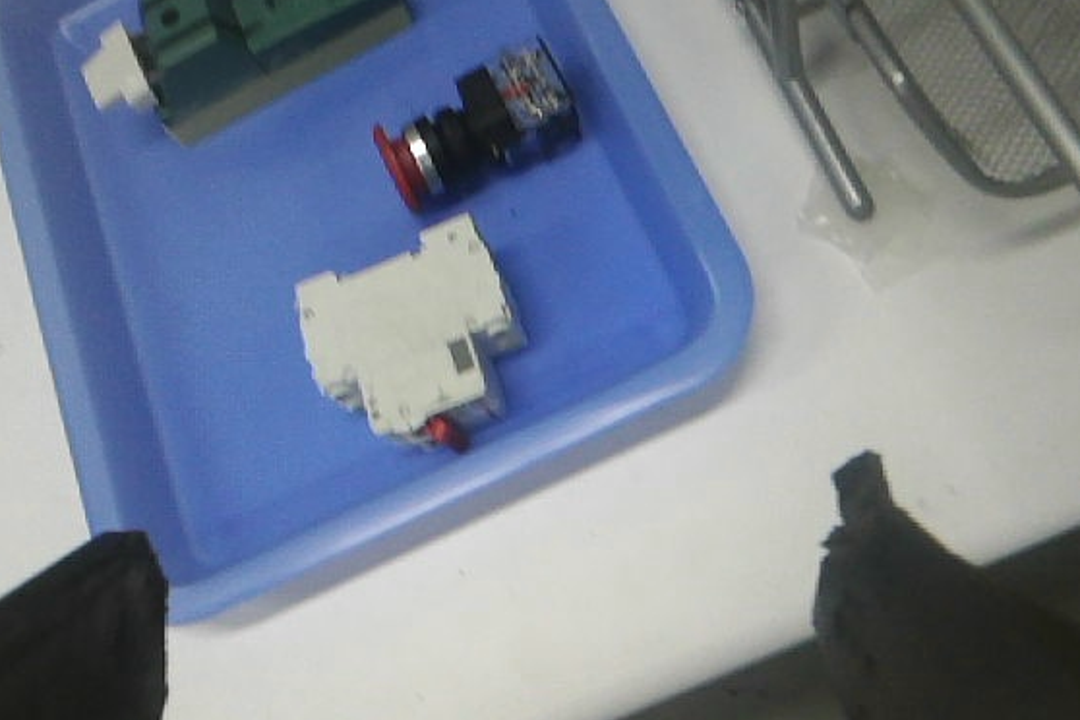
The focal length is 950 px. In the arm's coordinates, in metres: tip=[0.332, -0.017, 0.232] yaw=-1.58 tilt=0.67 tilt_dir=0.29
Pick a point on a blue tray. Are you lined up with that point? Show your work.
Blue tray: pixel (684, 237)
Spot straight below the gripper: (613, 646)
Gap right in the picture ≈ 0.028 m
Gap up in the picture ≈ 0.138 m
Picture right, in the arm's axes = (cos(yaw), sin(yaw)) = (cos(-1.58), sin(-1.58)) = (-0.009, -1.000)
Picture up, in the arm's axes = (-sin(yaw), cos(yaw)) = (1.000, -0.009)
Move = gap right × picture right + gap up × picture up = 0.028 × (-0.009, -1.000) + 0.138 × (1.000, -0.009) = (0.138, -0.029) m
Target = tip + move = (0.332, -0.017) + (0.138, -0.029) = (0.470, -0.046) m
Distance to move = √(0.138² + (-0.029)²) = 0.141 m
Lined up (within 0.02 m)? 0.141 ≥ 0.02, so no
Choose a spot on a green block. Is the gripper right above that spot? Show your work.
Green block: pixel (268, 28)
Spot straight below the gripper: (613, 646)
Gap right in the picture ≈ -0.132 m
Gap up in the picture ≈ 0.235 m
Picture right, in the arm's axes = (cos(yaw), sin(yaw)) = (cos(-1.58), sin(-1.58)) = (-0.009, -1.000)
Picture up, in the arm's axes = (-sin(yaw), cos(yaw)) = (1.000, -0.009)
Move = gap right × picture right + gap up × picture up = -0.132 × (-0.009, -1.000) + 0.235 × (1.000, -0.009) = (0.236, 0.130) m
Target = tip + move = (0.332, -0.017) + (0.236, 0.130) = (0.568, 0.113) m
Distance to move = √(0.236² + 0.130²) = 0.269 m
Lined up (within 0.02 m)? 0.269 ≥ 0.02, so no
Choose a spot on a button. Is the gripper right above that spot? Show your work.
Button: pixel (475, 119)
Spot straight below the gripper: (613, 646)
Gap right in the picture ≈ -0.048 m
Gap up in the picture ≈ 0.191 m
Picture right, in the arm's axes = (cos(yaw), sin(yaw)) = (cos(-1.58), sin(-1.58)) = (-0.009, -1.000)
Picture up, in the arm's axes = (-sin(yaw), cos(yaw)) = (1.000, -0.009)
Move = gap right × picture right + gap up × picture up = -0.048 × (-0.009, -1.000) + 0.191 × (1.000, -0.009) = (0.191, 0.046) m
Target = tip + move = (0.332, -0.017) + (0.191, 0.046) = (0.523, 0.029) m
Distance to move = √(0.191² + 0.046²) = 0.196 m
Lined up (within 0.02 m)? 0.196 ≥ 0.02, so no
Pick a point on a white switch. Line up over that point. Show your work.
White switch: pixel (403, 333)
Spot straight below the gripper: (613, 646)
Gap right in the picture ≈ -0.069 m
Gap up in the picture ≈ 0.103 m
Picture right, in the arm's axes = (cos(yaw), sin(yaw)) = (cos(-1.58), sin(-1.58)) = (-0.009, -1.000)
Picture up, in the arm's axes = (-sin(yaw), cos(yaw)) = (1.000, -0.009)
Move = gap right × picture right + gap up × picture up = -0.069 × (-0.009, -1.000) + 0.103 × (1.000, -0.009) = (0.104, 0.068) m
Target = tip + move = (0.332, -0.017) + (0.104, 0.068) = (0.436, 0.051) m
Distance to move = √(0.104² + 0.068²) = 0.124 m
Lined up before moving (within 0.02 m)? 0.124 ≥ 0.02, so no
